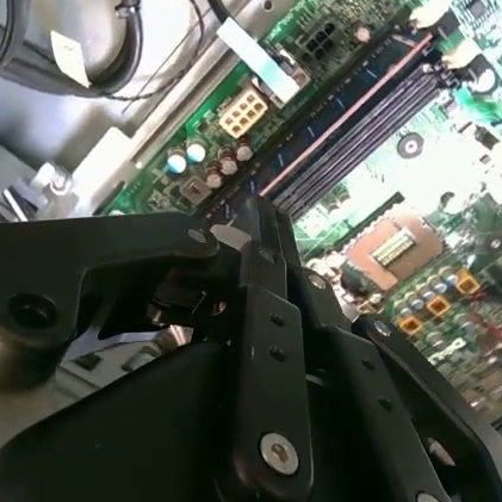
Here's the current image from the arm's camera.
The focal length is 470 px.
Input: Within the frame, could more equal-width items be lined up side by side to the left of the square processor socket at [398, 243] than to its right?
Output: yes
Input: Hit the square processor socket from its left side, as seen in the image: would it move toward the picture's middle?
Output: no
